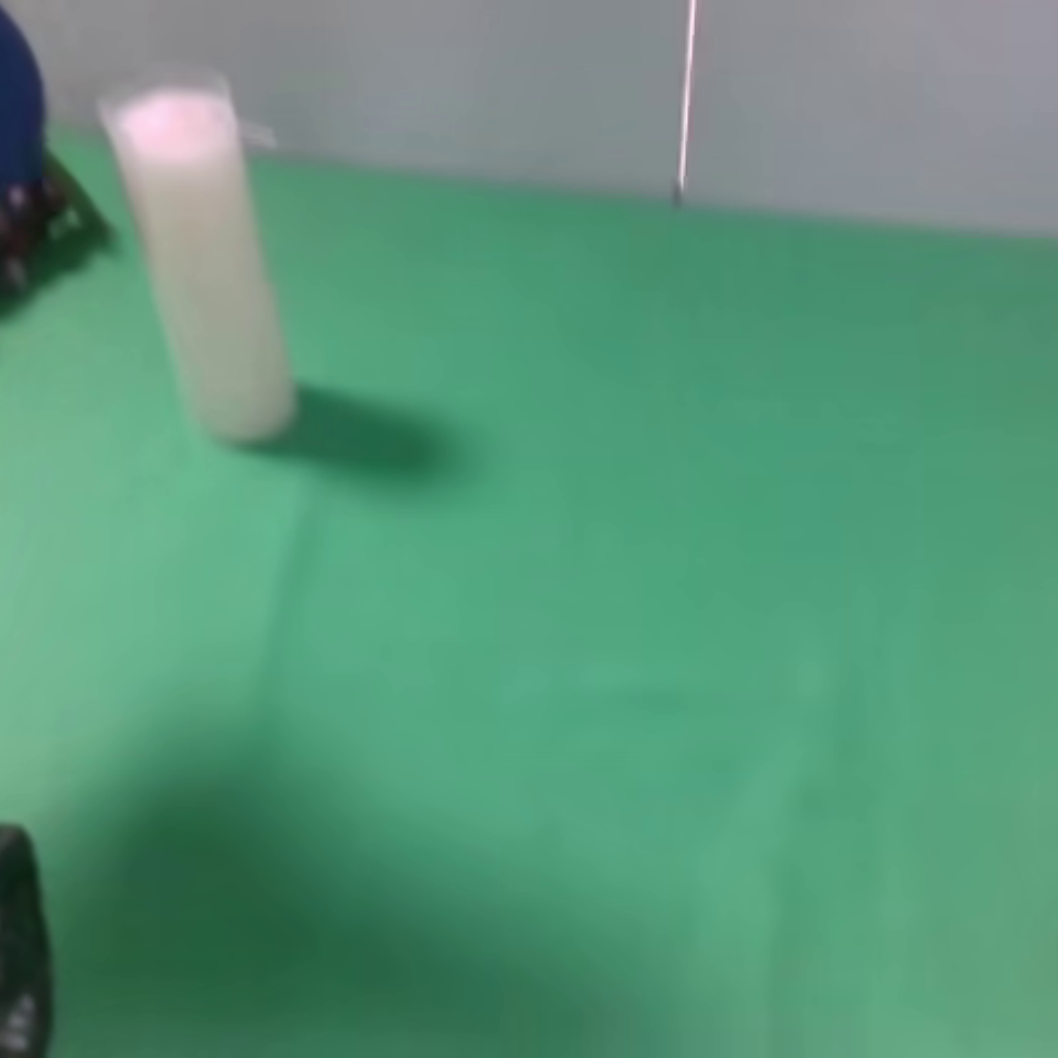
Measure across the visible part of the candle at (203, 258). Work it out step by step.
True size ≈ 5.0 cm
Endpoints: (148, 275), (262, 242)
Size in the image = √((262 − 148)² + (275 − 242)²) = 119 px
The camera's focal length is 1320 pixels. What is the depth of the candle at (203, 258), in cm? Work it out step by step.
Depth = focal length × true size / size in the image = 1320 × 5.0 / 119 = 55.5 cm
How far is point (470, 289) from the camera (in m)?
0.690
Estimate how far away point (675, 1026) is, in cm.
40.9
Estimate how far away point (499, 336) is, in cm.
66.2
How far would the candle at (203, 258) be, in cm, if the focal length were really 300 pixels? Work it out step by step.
Depth = focal length × true size / size in the image = 300 × 5.0 / 119 = 12.6 cm
